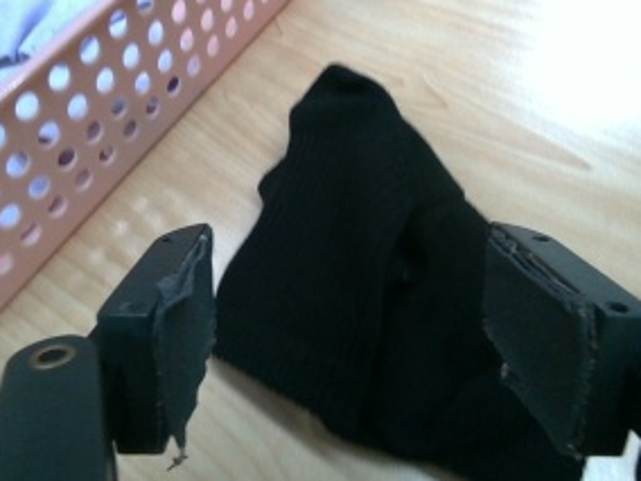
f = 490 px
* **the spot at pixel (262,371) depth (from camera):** 0.186 m
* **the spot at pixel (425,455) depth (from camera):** 0.174 m
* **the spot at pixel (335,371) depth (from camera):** 0.185 m
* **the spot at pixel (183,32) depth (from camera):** 0.209 m
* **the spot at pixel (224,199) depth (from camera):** 0.223 m
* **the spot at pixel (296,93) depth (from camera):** 0.249 m
